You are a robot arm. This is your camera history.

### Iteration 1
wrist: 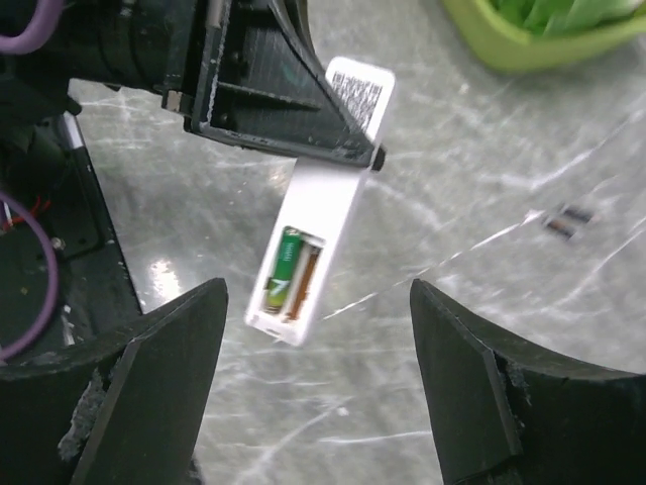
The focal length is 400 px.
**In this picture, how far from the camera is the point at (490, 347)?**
0.083 m or so.

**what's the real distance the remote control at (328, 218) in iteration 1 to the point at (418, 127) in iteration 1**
roughly 0.310 m


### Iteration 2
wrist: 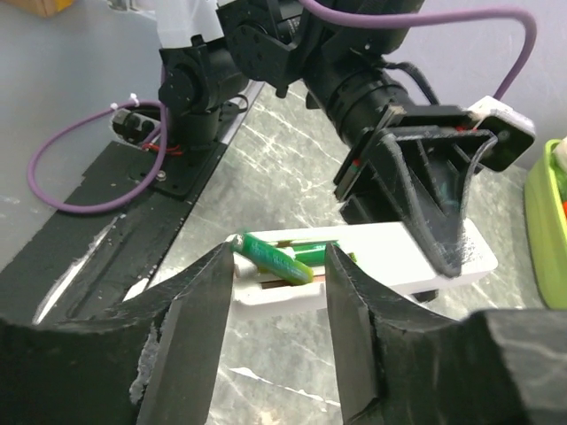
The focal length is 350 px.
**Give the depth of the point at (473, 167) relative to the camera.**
0.213 m.


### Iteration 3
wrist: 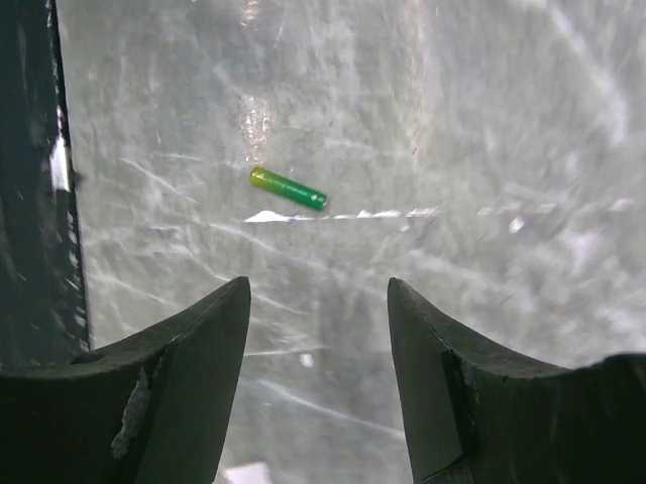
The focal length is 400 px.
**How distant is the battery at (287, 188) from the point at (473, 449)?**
Approximately 0.176 m.

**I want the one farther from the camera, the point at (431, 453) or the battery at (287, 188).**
It's the battery at (287, 188).

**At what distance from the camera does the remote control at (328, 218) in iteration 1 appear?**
It's roughly 0.201 m from the lens.

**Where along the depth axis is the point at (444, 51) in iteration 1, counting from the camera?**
The camera is 0.505 m from the point at (444, 51) in iteration 1.

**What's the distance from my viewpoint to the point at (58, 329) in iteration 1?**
It's roughly 0.362 m from the lens.

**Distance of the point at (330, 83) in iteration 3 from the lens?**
Around 0.218 m.

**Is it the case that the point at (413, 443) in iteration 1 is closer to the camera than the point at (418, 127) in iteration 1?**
Yep.

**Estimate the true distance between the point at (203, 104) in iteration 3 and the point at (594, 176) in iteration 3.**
Close to 0.220 m.

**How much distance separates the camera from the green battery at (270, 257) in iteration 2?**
0.146 m.

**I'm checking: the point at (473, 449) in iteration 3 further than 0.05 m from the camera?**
Yep.

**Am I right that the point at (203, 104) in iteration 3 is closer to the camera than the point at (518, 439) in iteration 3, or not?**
Nope.

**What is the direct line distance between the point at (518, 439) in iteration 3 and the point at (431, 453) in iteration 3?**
approx 0.037 m

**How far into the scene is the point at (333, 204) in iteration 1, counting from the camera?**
It's roughly 0.200 m from the lens.

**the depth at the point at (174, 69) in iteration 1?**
0.187 m from the camera.

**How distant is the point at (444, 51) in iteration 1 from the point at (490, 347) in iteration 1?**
Somewhere around 0.510 m.

